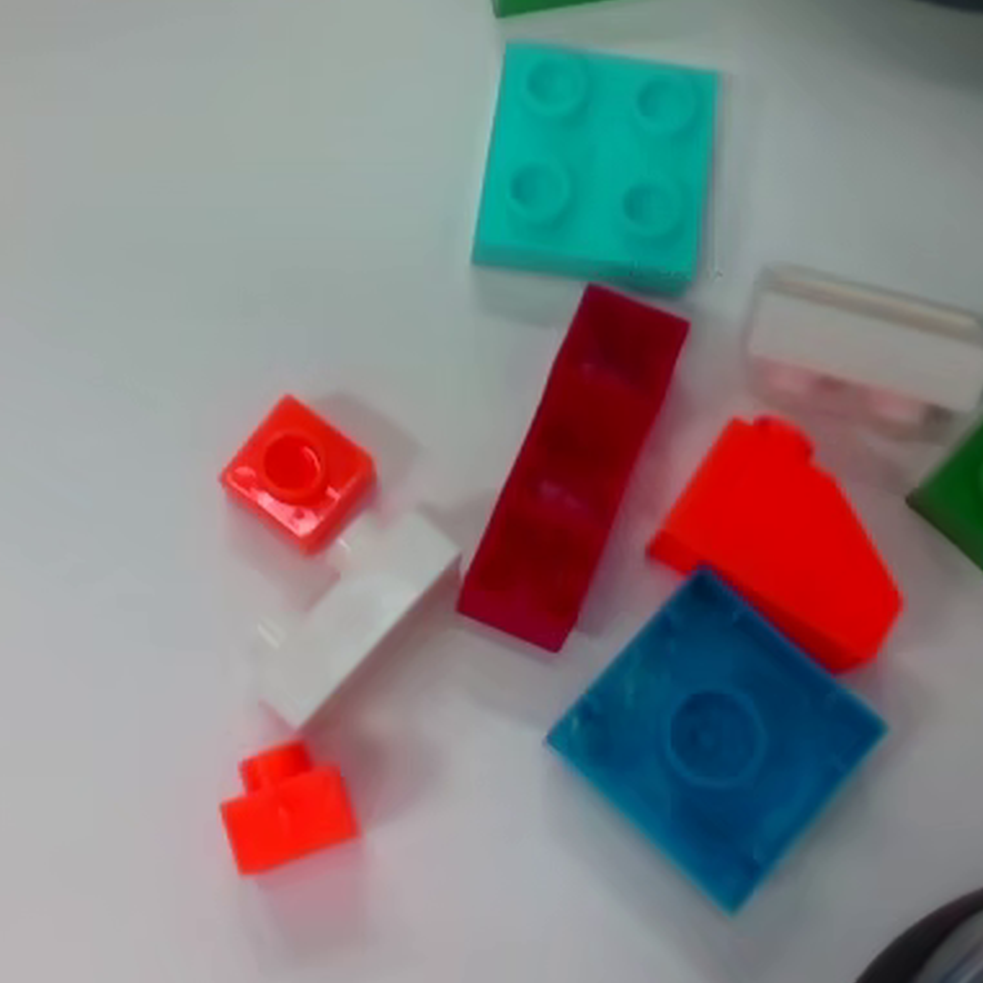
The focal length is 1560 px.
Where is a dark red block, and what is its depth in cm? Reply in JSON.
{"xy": [530, 574], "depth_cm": 20.6}
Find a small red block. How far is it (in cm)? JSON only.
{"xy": [300, 470], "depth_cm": 21.2}
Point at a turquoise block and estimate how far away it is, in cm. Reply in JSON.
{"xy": [597, 161], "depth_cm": 22.3}
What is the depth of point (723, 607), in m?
0.208
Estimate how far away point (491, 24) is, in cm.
23.8
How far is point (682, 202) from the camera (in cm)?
22.1
